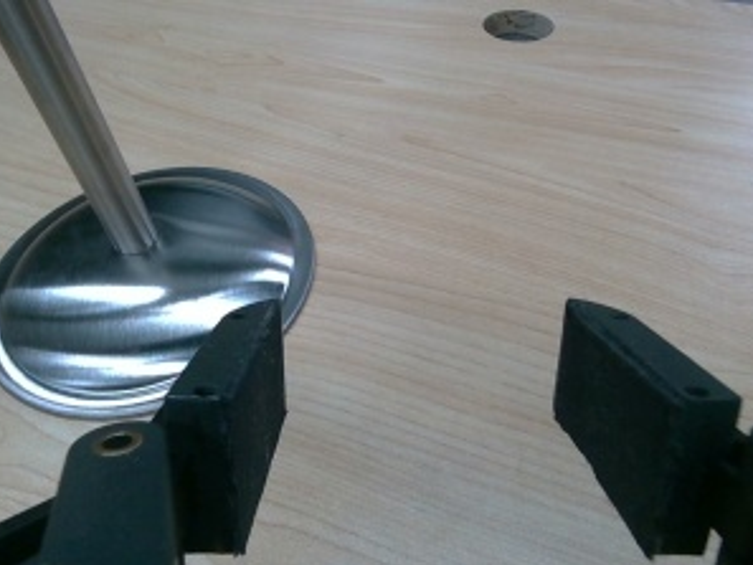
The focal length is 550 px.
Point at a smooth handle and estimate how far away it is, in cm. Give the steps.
Location: (67, 112)
Opposite edges: (52, 132), (97, 107)
Span in pixels = √((97 − 52)² + (132 − 107)²) = 51 px
True span ≈ 1.7 cm
Distance from the camera = focal length × true span / span in pixels = 550 × 1.7 / 51 = 18.3 cm
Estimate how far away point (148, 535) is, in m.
0.053
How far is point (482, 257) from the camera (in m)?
0.247
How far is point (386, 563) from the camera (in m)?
0.168
